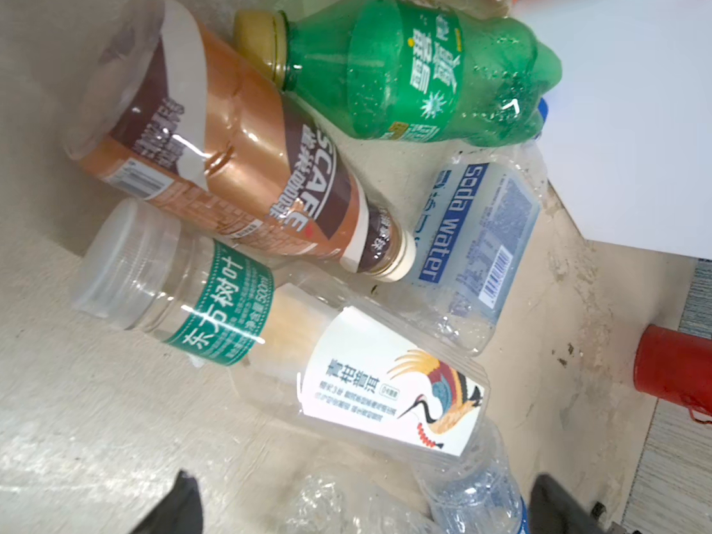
Of the brown-labelled coffee bottle near (232, 170) and pixel (143, 402), the shallower in depth is the brown-labelled coffee bottle near (232, 170).
The camera sees pixel (182, 85) at a depth of 12.0 cm.
The camera sees pixel (349, 466) at a depth of 27.4 cm.
Of pixel (673, 514) and pixel (188, 475), the camera is farther from pixel (673, 514).
From where the picture was taken, pixel (484, 293) is about 24.3 cm away.
The vector from the brown-labelled coffee bottle near (232, 170) to pixel (143, 402) has a length of 11.3 cm.
The camera is separated from pixel (204, 216) by 14.7 cm.
